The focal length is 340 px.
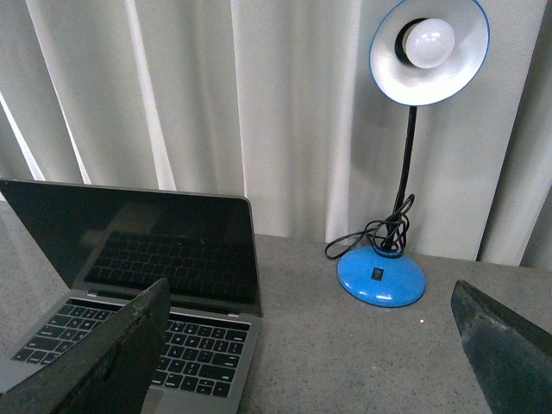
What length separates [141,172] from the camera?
27.11 inches

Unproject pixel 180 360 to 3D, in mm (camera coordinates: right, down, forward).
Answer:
(-116, 182, 416)

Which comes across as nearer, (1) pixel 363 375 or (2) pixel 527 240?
(1) pixel 363 375

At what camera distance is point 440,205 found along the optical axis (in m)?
0.574

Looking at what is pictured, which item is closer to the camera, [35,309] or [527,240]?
[35,309]

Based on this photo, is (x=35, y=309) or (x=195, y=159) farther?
(x=195, y=159)

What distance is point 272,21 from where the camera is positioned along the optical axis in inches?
19.02

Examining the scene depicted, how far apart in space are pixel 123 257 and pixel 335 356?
0.302 meters

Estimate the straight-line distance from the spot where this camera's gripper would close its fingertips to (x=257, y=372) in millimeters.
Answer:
359

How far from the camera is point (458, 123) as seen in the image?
50.0 cm

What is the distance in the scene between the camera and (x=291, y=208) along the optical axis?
648 mm

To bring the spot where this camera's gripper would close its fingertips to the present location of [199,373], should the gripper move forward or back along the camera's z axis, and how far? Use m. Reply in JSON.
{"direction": "forward", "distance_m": 0.300}

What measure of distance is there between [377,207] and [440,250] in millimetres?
138

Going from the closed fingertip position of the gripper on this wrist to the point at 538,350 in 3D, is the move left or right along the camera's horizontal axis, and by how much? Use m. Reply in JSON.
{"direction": "right", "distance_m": 0.046}

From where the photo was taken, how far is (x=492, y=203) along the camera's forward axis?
56.7 centimetres

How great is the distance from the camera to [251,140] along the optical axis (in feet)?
1.888

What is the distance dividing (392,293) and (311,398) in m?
0.200

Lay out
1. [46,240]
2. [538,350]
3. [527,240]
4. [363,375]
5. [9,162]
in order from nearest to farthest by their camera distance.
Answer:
[538,350]
[363,375]
[46,240]
[527,240]
[9,162]

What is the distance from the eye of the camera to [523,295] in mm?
526

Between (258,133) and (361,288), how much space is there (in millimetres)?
297

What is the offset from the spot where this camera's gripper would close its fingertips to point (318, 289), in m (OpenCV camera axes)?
(0.059, 0.101, 0.441)

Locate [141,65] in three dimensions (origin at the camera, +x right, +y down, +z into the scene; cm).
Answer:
(-21.3, -22.9, 53.7)

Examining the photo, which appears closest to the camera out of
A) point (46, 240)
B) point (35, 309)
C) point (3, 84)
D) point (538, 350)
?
point (538, 350)

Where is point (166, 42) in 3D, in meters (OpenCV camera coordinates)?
(-0.169, -0.259, 0.523)

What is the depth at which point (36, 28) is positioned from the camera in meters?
0.544

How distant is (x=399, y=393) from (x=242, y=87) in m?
0.466

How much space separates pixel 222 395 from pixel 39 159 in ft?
2.041
